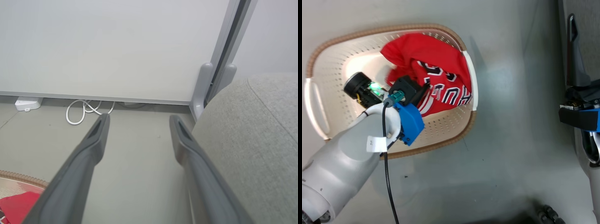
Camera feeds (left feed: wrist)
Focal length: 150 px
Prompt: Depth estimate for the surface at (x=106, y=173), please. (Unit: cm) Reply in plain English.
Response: The depth of the surface at (x=106, y=173) is 44.1 centimetres.

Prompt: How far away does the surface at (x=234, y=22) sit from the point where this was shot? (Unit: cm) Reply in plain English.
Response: Seen from the camera, the surface at (x=234, y=22) lies at a depth of 43.5 centimetres.

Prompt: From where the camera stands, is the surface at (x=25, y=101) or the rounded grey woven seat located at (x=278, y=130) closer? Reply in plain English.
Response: In the depth comparison of the surface at (x=25, y=101) and the rounded grey woven seat located at (x=278, y=130), the closer one is the rounded grey woven seat located at (x=278, y=130).

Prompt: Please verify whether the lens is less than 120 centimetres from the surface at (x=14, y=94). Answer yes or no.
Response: Yes.

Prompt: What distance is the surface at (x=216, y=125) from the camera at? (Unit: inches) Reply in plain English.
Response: The surface at (x=216, y=125) has a depth from the camera of 9.1 inches.

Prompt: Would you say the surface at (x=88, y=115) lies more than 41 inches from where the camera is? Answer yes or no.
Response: No.

